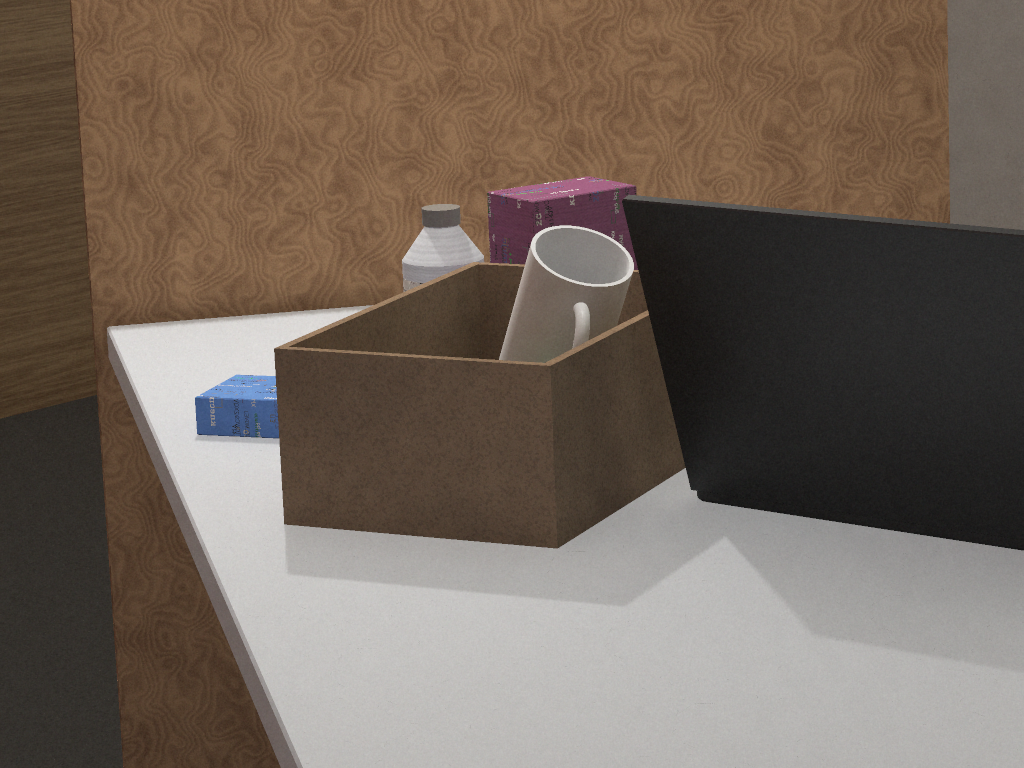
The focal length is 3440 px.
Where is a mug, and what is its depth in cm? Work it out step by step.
Location: (566, 293)
Edges: (519, 287), (619, 315)
Apparent span = √((619 − 519)² + (315 − 287)²) = 104 px
Physical span ≈ 7.1 cm
Distance = focal length × physical span / apparent span = 3440 × 7.1 / 104 = 234.8 cm
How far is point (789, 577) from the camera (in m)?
2.115
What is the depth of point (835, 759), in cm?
178.6
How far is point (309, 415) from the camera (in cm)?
225.8
